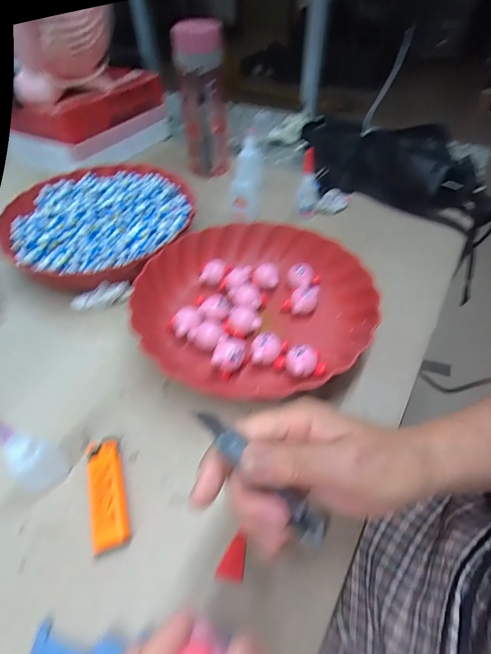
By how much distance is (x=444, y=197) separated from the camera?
0.545 meters

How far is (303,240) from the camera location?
436 millimetres

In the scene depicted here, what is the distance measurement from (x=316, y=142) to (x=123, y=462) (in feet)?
2.087

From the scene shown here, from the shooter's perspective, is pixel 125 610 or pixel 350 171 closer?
pixel 125 610

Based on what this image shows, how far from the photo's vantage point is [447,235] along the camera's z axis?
52.7 centimetres

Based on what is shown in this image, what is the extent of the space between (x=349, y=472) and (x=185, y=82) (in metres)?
0.594

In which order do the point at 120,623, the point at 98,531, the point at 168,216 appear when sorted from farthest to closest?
1. the point at 168,216
2. the point at 98,531
3. the point at 120,623

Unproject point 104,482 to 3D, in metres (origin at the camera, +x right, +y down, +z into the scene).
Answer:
(-0.109, 0.120, 0.276)

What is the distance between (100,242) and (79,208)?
73 mm

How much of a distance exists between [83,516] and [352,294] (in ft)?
1.054

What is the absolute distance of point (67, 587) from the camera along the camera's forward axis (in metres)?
0.240

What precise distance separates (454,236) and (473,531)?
40.1 centimetres

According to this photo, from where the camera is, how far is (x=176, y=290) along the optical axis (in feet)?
1.388

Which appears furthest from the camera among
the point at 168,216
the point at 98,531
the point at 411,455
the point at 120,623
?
the point at 168,216

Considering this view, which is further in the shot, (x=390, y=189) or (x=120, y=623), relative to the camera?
(x=390, y=189)

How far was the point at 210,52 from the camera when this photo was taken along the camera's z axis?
1.736 ft

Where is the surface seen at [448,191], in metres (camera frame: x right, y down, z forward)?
(0.301, -0.201, 0.533)

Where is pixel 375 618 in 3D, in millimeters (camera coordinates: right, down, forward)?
(105, 236, 291)

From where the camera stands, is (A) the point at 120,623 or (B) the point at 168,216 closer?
(A) the point at 120,623

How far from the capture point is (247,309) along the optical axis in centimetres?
38.4

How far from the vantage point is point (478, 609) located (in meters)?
0.244

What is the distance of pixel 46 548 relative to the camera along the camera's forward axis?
25.6cm

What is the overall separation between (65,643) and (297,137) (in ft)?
2.557
